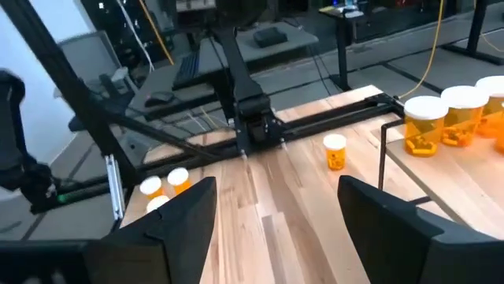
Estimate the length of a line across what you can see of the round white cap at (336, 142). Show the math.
Real span ≈ 4.6 cm
Edge pixels: (323, 142), (346, 142)
Span in pixels = 346 - 323 = 23 px
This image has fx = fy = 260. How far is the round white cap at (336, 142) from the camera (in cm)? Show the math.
Distance from the camera = focal length × real span / span in pixels = 260 × 4.6 / 23 = 52.0 cm
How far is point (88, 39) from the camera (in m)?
2.23
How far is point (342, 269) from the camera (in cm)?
37.9
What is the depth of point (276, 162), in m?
0.62
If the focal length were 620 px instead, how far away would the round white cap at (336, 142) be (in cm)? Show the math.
Distance from the camera = focal length × real span / span in pixels = 620 × 4.6 / 23 = 124.0 cm
